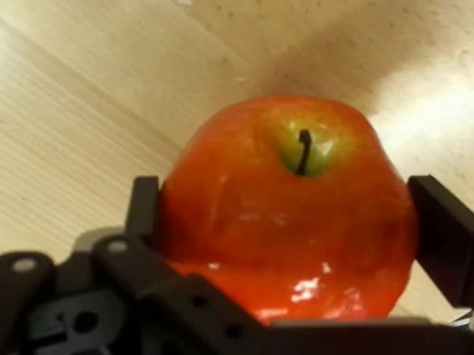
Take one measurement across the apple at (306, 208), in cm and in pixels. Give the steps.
Physical size ≈ 6.9 cm
Edge pixels: (160, 208), (413, 208)
Apparent size = 413 - 160 = 253 px
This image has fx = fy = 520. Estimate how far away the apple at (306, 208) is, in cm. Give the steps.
Distance = focal length * physical size / apparent size = 520 * 6.9 / 253 = 14.2 cm
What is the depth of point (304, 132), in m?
0.148
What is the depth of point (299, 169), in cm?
14.5
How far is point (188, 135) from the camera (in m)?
0.201
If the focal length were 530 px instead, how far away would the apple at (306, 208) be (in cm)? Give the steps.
Distance = focal length * physical size / apparent size = 530 * 6.9 / 253 = 14.5 cm
